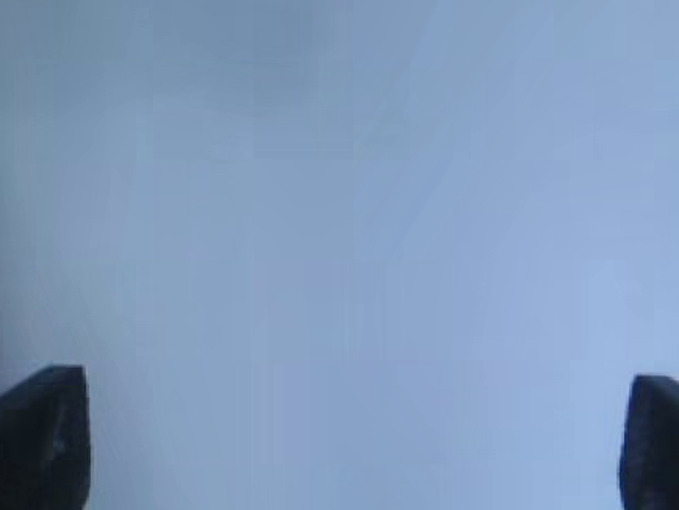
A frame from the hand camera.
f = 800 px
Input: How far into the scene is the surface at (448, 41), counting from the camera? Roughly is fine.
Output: 276 millimeters
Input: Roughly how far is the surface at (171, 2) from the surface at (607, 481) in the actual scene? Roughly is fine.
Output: 235 millimeters
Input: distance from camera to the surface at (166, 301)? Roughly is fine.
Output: 292 millimeters
